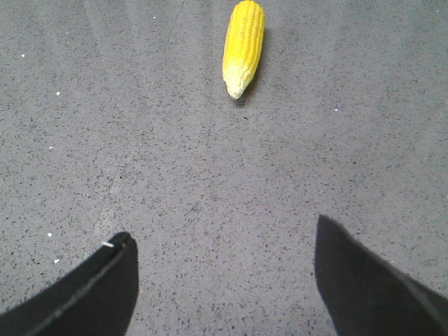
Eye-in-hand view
> What's the lateral misalignment of the corn located at 246,24 relative to the jaws?
Right 2.6 cm.
> Range to the corn located at 246,24?
About 44.0 cm.
> In the hand cam, gripper up or down to aim squarely at the corn located at 246,24?
Up.
